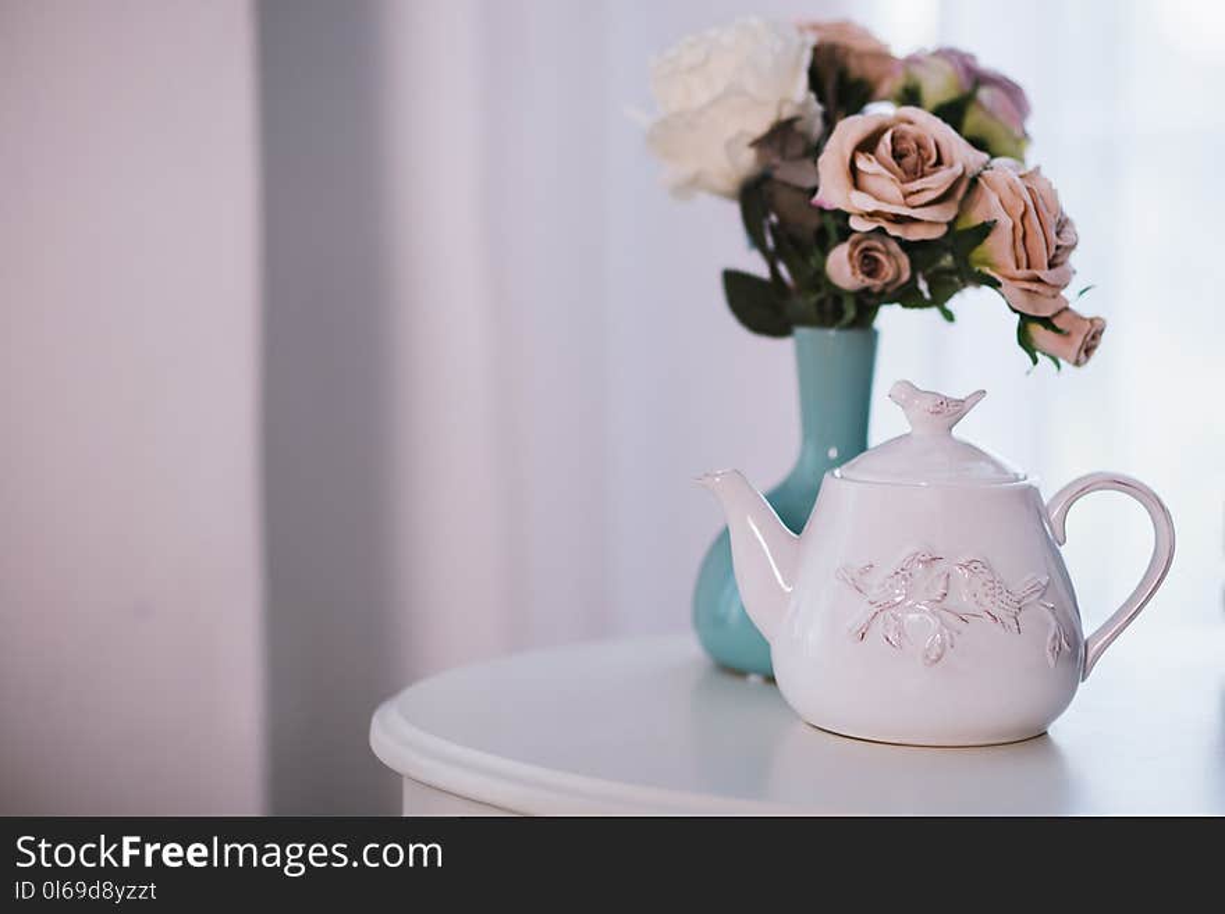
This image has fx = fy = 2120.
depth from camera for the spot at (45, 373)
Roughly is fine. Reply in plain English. Seen from the camera, the spot at (45, 373) lies at a depth of 166 centimeters.
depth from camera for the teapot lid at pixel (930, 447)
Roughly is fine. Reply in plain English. Seen from the camera, the teapot lid at pixel (930, 447) lies at a depth of 114 centimeters.
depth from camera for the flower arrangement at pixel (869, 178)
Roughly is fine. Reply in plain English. Seen from the camera, the flower arrangement at pixel (869, 178) lies at a depth of 116 centimeters.
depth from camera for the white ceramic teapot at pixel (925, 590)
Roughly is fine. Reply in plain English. Seen from the camera, the white ceramic teapot at pixel (925, 590) lies at a depth of 110 centimeters.
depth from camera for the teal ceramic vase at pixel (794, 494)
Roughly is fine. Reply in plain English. Seen from the camera, the teal ceramic vase at pixel (794, 494) lies at a depth of 130 centimeters.
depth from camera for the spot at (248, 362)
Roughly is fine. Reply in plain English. Seen from the camera, the spot at (248, 362) lies at a depth of 171 centimeters.
